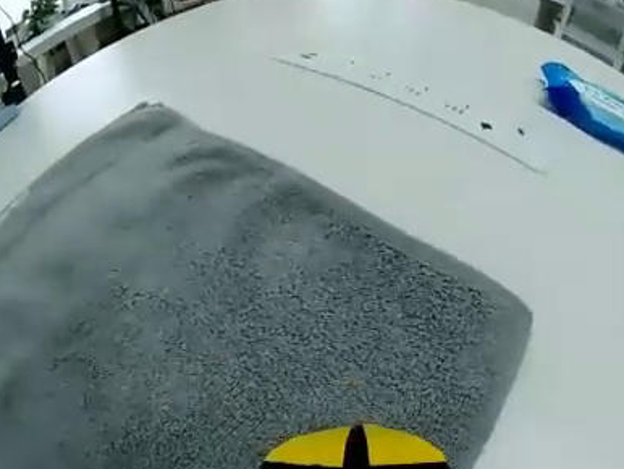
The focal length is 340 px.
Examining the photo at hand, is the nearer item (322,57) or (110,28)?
(322,57)

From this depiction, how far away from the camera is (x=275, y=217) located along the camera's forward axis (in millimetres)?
176

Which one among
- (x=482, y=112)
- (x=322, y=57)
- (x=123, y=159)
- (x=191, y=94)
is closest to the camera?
(x=123, y=159)

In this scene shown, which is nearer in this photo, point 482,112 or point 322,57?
point 482,112

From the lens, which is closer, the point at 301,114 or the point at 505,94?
the point at 301,114

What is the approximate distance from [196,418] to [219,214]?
4.14 inches

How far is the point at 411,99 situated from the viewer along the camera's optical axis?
0.881 ft

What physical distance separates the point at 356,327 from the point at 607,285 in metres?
0.157

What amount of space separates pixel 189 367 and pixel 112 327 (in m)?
0.049

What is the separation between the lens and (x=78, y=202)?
20.3 cm

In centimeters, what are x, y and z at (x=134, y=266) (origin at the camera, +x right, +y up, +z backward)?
(-9.4, -1.4, -16.3)

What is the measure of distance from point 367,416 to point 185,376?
2.93 inches

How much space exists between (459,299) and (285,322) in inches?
3.00

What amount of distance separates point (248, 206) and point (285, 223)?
25 mm

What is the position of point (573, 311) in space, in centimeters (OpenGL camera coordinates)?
(13.6, -3.6, -13.8)

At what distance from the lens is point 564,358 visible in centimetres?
12.2

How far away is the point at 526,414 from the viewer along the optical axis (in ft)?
0.358

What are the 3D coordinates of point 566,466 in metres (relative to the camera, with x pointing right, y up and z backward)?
(0.108, -0.097, -0.090)

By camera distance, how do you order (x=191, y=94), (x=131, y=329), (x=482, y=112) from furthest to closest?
(x=191, y=94), (x=482, y=112), (x=131, y=329)

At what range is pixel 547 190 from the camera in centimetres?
19.6

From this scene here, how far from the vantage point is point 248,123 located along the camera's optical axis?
251 millimetres

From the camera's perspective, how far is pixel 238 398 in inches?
4.63

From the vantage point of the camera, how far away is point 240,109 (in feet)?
0.879
